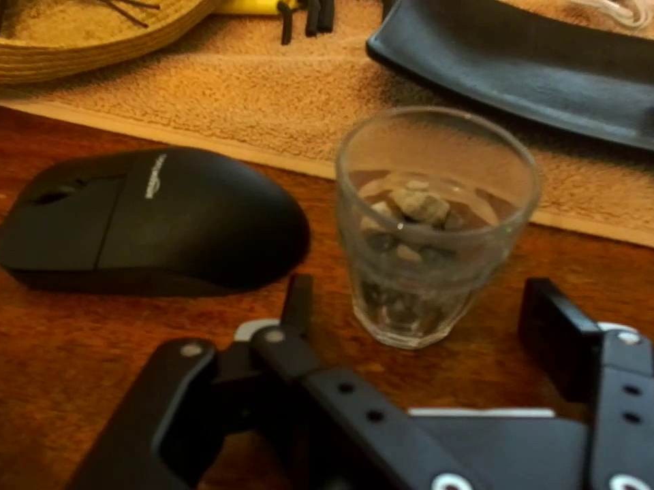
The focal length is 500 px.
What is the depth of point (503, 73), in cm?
24.8
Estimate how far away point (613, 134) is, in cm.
21.0
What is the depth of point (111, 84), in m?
0.25
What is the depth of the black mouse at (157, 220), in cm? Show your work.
Actual span ≈ 10.5 cm
Endpoints: (5, 218), (307, 223)
Span in pixels = √((307 - 5)² + (223 - 218)²) = 302 px
Distance from the camera = focal length × actual span / span in pixels = 500 × 10.5 / 302 = 17.4 cm
